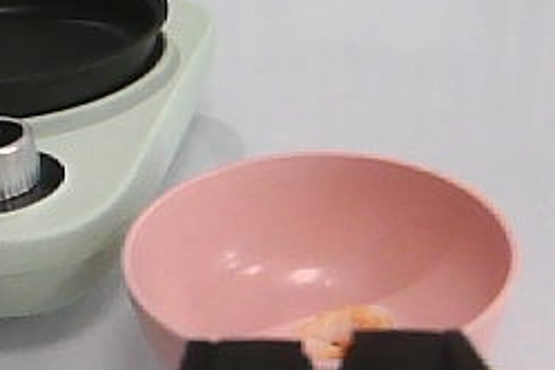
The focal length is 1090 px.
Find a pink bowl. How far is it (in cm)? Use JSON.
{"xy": [255, 246], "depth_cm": 41.7}
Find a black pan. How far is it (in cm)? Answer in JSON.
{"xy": [23, 34], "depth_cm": 56.1}
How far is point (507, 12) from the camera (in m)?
0.747
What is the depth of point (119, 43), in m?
0.548
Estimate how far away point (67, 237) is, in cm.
38.2
